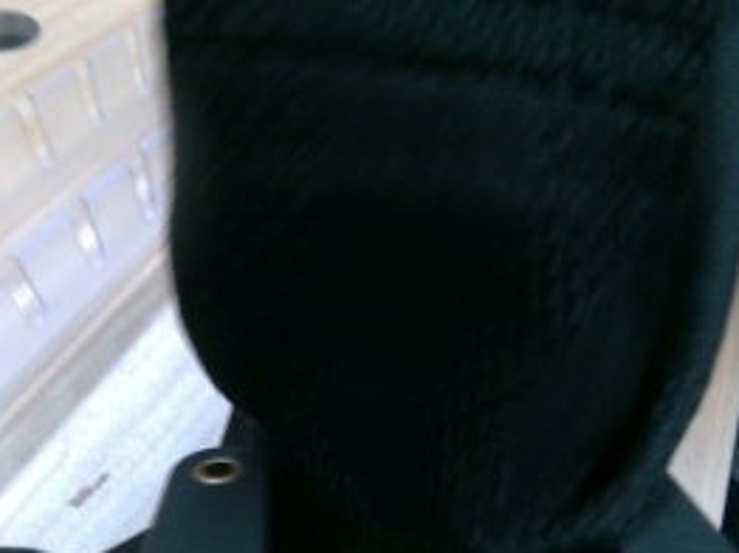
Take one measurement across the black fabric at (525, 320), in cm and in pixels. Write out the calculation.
Actual size ≈ 5.4 cm
Edge pixels: (184, 320), (723, 320)
Size in pixels = 723 − 184 = 539 px
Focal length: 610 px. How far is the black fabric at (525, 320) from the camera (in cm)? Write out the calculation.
Depth = focal length × actual size ÷ size in pixels = 610 × 5.4 ÷ 539 = 6.1 cm
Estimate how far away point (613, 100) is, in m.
0.051
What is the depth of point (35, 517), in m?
0.277
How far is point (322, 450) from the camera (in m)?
0.072
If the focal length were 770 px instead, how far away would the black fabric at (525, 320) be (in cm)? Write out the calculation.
Depth = focal length × actual size ÷ size in pixels = 770 × 5.4 ÷ 539 = 7.7 cm
